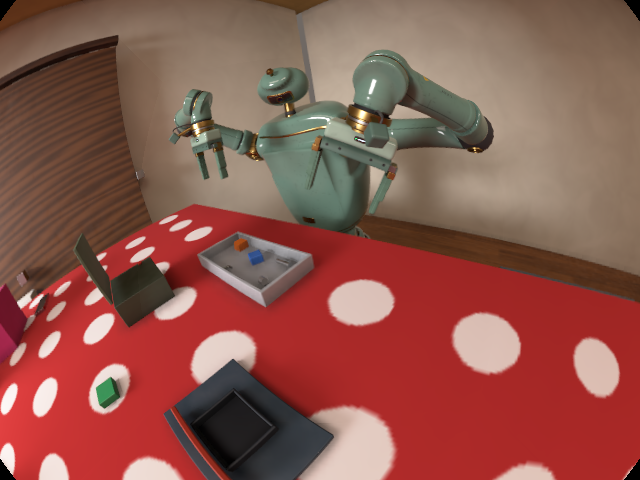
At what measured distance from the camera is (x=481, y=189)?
1.71m

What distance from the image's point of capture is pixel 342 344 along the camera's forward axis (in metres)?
0.31

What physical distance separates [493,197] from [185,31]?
2.90 m

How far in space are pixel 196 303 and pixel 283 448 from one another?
13.64 inches

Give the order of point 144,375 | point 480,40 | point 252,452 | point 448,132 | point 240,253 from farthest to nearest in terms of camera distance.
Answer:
point 480,40 > point 240,253 > point 448,132 > point 144,375 > point 252,452

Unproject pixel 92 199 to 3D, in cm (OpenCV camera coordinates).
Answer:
(-129.5, -23.1, 86.4)

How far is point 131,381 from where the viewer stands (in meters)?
0.25

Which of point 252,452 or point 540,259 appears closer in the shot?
point 252,452

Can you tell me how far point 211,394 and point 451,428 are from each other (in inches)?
11.58

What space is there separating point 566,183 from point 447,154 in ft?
3.83

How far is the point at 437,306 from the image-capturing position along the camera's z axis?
1.107 feet

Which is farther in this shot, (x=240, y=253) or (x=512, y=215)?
(x=512, y=215)

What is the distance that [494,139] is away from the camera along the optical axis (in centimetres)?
143.6

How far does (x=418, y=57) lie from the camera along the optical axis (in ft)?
4.83

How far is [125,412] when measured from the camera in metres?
0.20

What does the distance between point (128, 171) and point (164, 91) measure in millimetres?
641

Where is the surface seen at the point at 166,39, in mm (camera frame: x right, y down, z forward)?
(-1108, -1448, 972)

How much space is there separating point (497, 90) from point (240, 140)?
195.6 centimetres

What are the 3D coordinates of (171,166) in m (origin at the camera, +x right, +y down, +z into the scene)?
(-1.043, -0.516, 1.356)

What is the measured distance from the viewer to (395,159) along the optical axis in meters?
2.12

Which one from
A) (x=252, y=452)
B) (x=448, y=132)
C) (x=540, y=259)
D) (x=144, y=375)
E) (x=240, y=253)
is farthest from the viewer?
(x=540, y=259)

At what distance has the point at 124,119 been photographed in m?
0.99

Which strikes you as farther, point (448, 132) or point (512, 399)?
point (448, 132)
